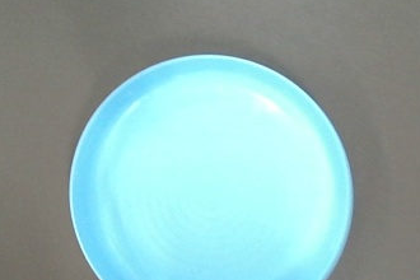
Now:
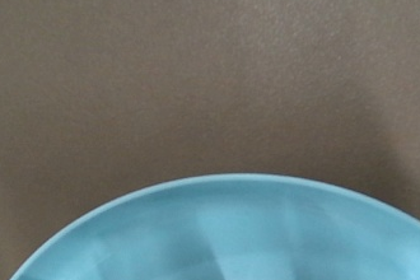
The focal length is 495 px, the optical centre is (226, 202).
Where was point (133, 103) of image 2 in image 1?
[149, 32]
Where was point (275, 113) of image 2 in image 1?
[215, 34]
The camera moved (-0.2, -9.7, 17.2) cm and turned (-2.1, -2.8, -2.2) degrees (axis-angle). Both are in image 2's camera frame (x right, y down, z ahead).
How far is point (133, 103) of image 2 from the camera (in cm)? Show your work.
Same point in image 1: (149, 32)
Lens distortion: small
Without the rotation = (149, 32) rotated by (2.1, 2.8, 2.2) degrees = (180, 10)
Shift in y = 10 - 103 = -93 px
Pixels from centre = 10 - 202 = -192 px
Depth = (focal length × move down - pixels from centre × move ahead) / shift = (495 × (-9.7) - (-192) × 17.2) / (-93) = (-4801.5 - (-3302.4)) / (-93) = -1499.1 / (-93) = 16.1 cm
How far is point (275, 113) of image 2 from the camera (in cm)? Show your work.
Same point in image 1: (215, 34)
Lens distortion: small
Without the rotation = (215, 34) rotated by (2.1, 2.8, 2.2) degrees = (246, 14)
Shift in y = 14 - 113 = -99 px
Pixels from centre = 14 - 202 = -188 px
Depth = (focal length × move down - pixels from centre × move ahead) / shift = (495 × (-9.7) - (-188) × 17.2) / (-99) = (-4801.5 - (-3233.6)) / (-99) = -1567.9 / (-99) = 15.8 cm
